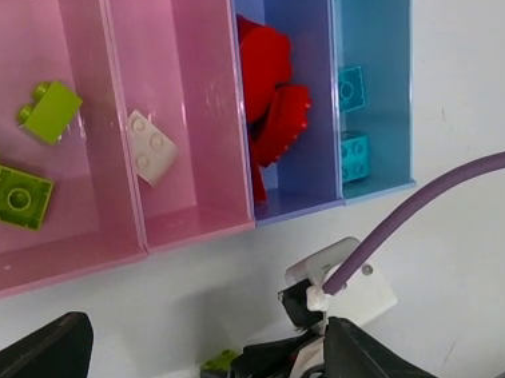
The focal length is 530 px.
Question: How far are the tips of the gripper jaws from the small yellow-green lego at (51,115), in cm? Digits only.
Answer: 19.8

